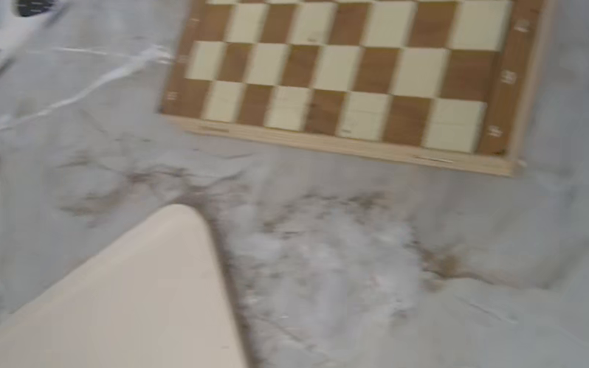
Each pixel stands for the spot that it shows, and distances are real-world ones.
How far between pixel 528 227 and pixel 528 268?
2.0 centimetres

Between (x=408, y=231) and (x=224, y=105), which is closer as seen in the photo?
(x=408, y=231)

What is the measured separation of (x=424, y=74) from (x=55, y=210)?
327mm

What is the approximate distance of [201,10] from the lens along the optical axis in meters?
0.37

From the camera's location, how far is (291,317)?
0.29 metres

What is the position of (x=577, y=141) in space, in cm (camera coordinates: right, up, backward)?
(14.2, 1.9, -24.3)

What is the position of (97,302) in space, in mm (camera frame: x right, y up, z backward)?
(-146, -85, -377)

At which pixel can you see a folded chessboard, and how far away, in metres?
(366, 37), 0.293 metres

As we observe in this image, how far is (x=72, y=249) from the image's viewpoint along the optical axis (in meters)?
0.41

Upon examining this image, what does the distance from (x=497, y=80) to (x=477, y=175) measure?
47 millimetres

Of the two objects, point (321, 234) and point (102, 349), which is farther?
point (102, 349)

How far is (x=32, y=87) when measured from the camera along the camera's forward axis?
0.51 meters

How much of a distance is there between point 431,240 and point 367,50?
106mm

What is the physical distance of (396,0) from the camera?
29.0 cm

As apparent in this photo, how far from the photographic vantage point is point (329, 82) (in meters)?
0.30

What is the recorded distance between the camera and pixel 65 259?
1.360 ft

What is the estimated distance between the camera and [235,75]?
0.34 meters
